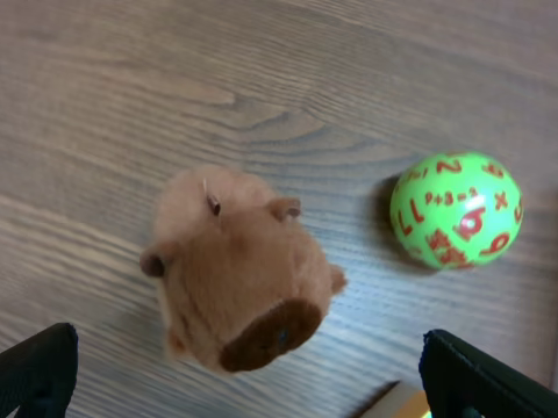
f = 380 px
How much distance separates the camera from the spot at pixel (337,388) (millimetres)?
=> 220
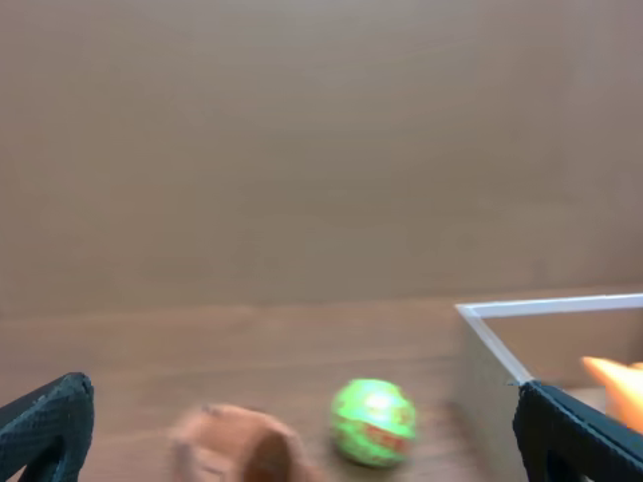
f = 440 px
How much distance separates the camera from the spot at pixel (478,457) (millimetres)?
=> 362
